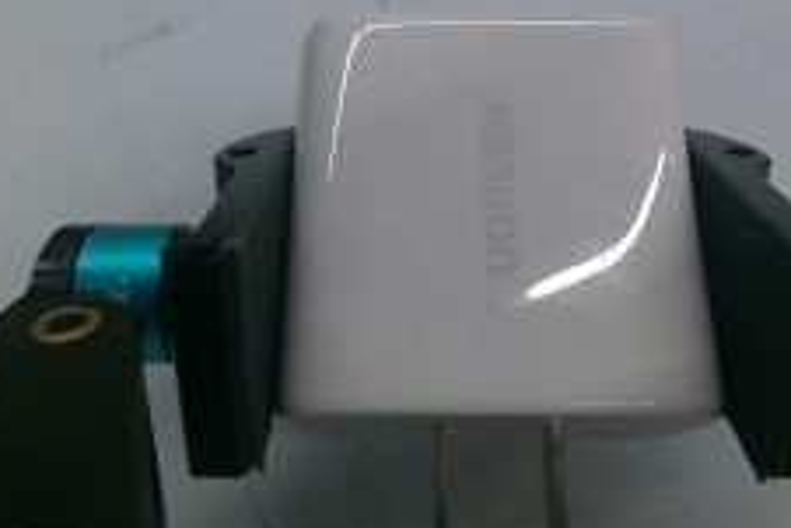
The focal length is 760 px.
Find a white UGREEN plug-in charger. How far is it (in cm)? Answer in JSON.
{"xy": [495, 281], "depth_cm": 8.5}
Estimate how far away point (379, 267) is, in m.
0.09
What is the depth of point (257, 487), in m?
0.11
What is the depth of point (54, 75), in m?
0.14
